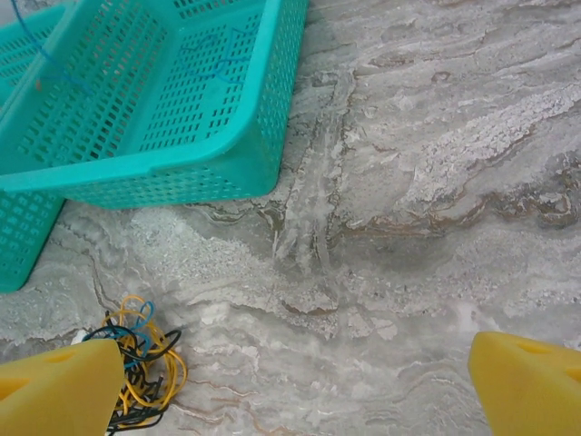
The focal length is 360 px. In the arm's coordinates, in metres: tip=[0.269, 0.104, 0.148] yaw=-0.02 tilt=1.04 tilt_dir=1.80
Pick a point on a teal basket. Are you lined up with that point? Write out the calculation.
Teal basket: at (170, 117)
Going straight down, the gripper lands at: (386, 394)
Offset right in the picture ≈ -0.196 m
Offset up in the picture ≈ 0.287 m
Picture right, in the arm's axes = (cos(yaw), sin(yaw)) = (cos(-0.02), sin(-0.02)) = (1.000, -0.020)
Picture up, in the arm's axes = (-sin(yaw), cos(yaw)) = (0.020, 1.000)
Move = offset right * picture right + offset up * picture up = -0.196 * (1.000, -0.020) + 0.287 * (0.020, 1.000) = (-0.190, 0.291) m
New position = tip + move = (0.269, 0.104) + (-0.190, 0.291) = (0.079, 0.395) m
Length of the move = sqrt((-0.190)^2 + 0.291^2) = 0.348 m
Lined up (within 0.02 m)? 0.348 >= 0.02, so no
